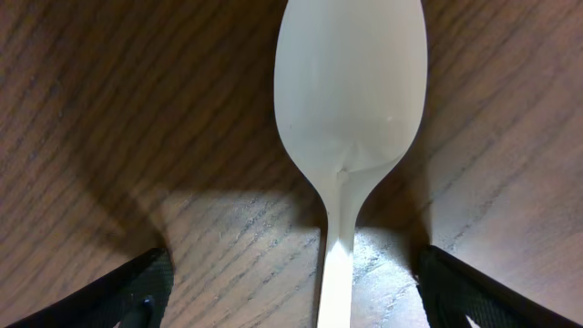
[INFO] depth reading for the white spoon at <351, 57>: 0.069 m
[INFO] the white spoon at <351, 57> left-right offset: 0.015 m right
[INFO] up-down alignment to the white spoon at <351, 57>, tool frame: 0.065 m up
